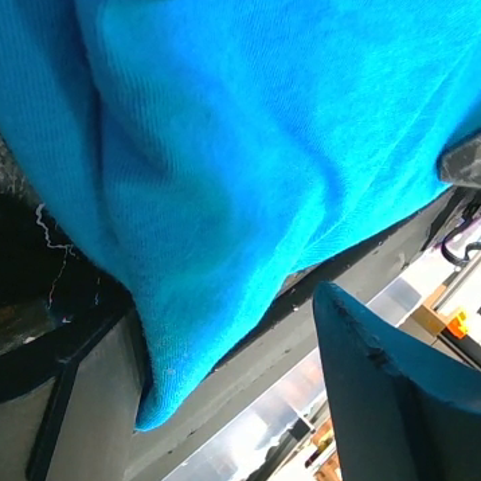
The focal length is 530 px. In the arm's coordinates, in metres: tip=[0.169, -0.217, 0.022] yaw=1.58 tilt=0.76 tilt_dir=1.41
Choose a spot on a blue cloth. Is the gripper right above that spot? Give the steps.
Blue cloth: at (227, 83)
Going straight down, the gripper lands at: (190, 254)
Error right in the picture ≈ 0.002 m
Error up in the picture ≈ 0.073 m
Picture right, in the arm's axes = (cos(yaw), sin(yaw)) = (cos(1.58), sin(1.58)) = (-0.009, 1.000)
Picture up, in the arm's axes = (-sin(yaw), cos(yaw)) = (-1.000, -0.009)
Move = error right × picture right + error up × picture up = 0.002 × (-0.009, 1.000) + 0.073 × (-1.000, -0.009) = (-0.073, 0.001) m
Target = tip + move = (0.169, -0.217) + (-0.073, 0.001) = (0.096, -0.216) m
Distance to move = √((-0.073)² + 0.001²) = 0.073 m
Lined up (within 0.02 m)? 0.073 ≥ 0.02, so no
